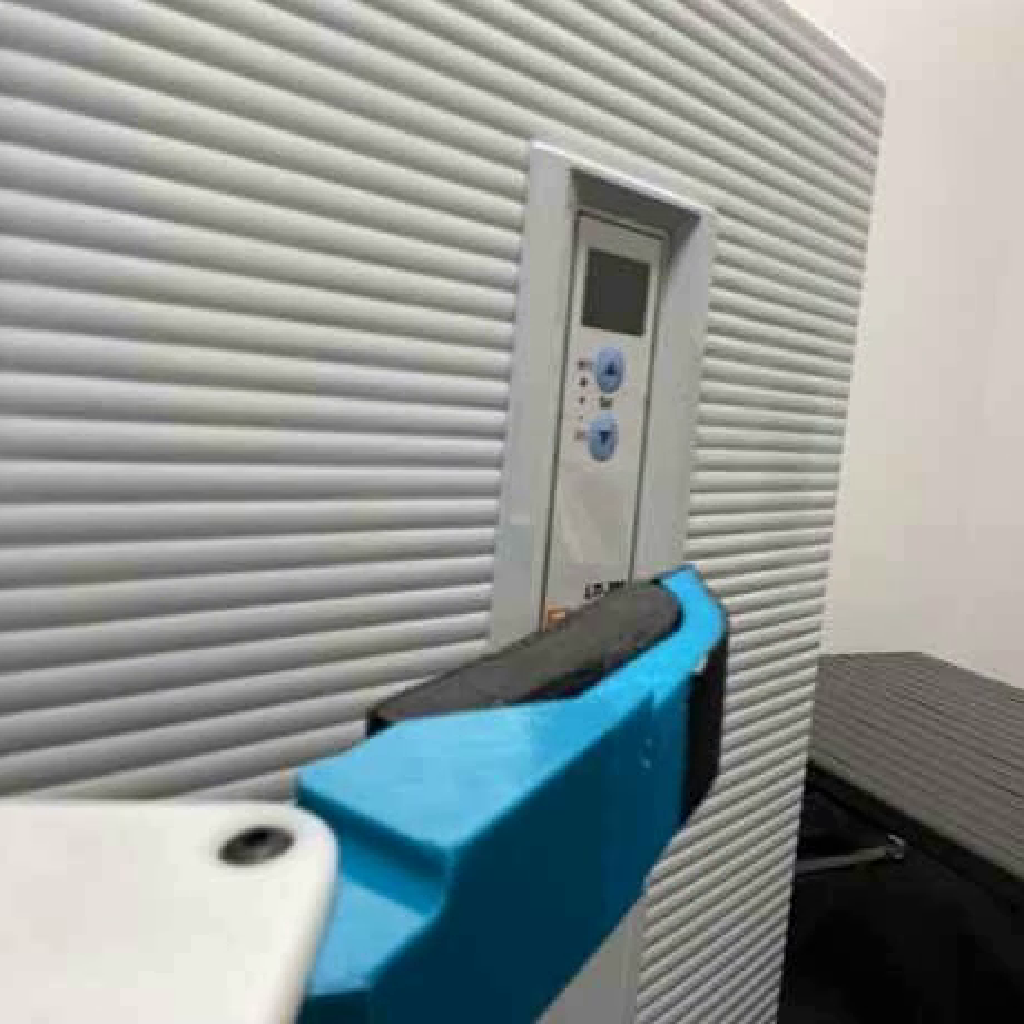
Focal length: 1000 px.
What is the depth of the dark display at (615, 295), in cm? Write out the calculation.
Actual size ≈ 2.0 cm
Endpoints: (613, 331), (619, 257)
Size in pixels = √((619 − 613)² + (331 − 257)²) = 74 px
Depth = focal length × actual size ÷ size in pixels = 1000 × 2.0 ÷ 74 = 27.0 cm
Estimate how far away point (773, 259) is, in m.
0.331
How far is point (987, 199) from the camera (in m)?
0.825
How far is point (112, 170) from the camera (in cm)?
17.5
